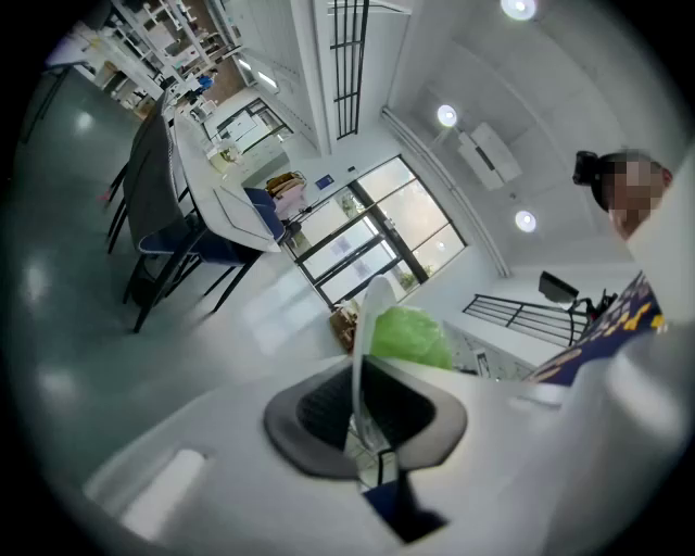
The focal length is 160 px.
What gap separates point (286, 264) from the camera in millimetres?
4197

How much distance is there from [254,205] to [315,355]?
8.996 ft

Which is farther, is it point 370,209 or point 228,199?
point 370,209

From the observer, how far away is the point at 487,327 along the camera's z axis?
315.6 centimetres

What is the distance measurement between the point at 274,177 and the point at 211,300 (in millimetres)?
3898

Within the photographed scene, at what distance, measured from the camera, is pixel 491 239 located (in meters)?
3.820

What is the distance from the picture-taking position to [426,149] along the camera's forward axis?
375.3 cm

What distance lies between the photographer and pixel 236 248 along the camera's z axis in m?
1.030

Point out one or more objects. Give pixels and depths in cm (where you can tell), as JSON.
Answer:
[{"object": "vegetable", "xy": [409, 337], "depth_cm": 11.5}, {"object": "dish", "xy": [365, 325]}]

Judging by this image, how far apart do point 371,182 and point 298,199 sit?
222.4 centimetres

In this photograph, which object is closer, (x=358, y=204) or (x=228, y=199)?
(x=228, y=199)

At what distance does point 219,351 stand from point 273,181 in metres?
3.865

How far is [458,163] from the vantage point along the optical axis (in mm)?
3650

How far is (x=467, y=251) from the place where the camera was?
14.473ft

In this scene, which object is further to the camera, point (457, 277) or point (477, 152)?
point (457, 277)

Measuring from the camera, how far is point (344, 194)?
451.0 centimetres

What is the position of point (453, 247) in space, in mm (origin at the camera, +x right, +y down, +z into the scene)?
(3130, -919, 4708)

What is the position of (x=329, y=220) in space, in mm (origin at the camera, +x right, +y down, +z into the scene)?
(-717, -1579, 4527)
